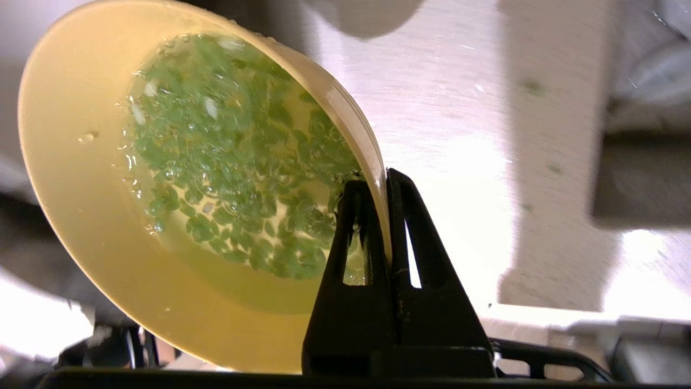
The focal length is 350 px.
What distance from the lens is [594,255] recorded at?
0.313 meters

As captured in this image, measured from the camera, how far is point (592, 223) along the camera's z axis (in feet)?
0.989

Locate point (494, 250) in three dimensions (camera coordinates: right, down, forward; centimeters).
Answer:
(14.3, 5.8, 34.0)

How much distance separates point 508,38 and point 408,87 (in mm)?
83

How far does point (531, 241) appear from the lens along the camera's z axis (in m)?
0.325

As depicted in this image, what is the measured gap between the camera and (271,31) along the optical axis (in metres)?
0.316

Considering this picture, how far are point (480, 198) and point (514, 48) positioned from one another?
0.421 ft

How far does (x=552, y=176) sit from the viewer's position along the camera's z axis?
0.294 m

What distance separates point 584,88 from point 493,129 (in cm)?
6.9

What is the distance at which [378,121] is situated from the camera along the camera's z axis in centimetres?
31.9

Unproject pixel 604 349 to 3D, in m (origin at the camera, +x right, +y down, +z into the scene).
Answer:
(0.253, 0.156, 0.338)

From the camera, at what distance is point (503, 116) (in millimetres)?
286

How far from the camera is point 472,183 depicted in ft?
1.044

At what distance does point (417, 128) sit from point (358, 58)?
0.262ft

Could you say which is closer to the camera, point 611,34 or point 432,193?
point 611,34

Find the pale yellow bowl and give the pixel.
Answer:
(108,227)
